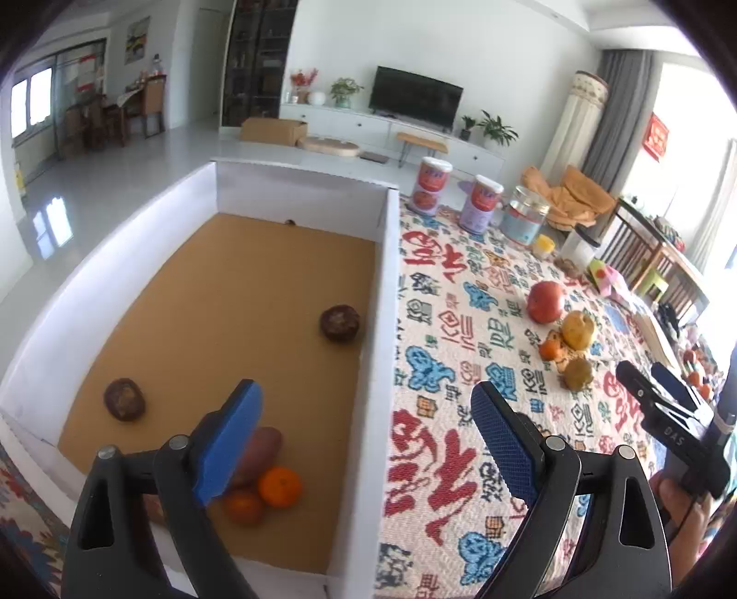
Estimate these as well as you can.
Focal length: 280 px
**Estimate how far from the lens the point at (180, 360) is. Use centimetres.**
Approximately 24.3 cm.

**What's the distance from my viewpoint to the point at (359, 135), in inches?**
About 98.8 in.

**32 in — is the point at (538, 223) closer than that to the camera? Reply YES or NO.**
YES

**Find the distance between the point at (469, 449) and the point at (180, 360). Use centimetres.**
About 30.7 cm, straight-line.

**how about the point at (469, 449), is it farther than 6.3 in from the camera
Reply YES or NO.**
YES

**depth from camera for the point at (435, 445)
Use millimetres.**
The depth is 245 mm.

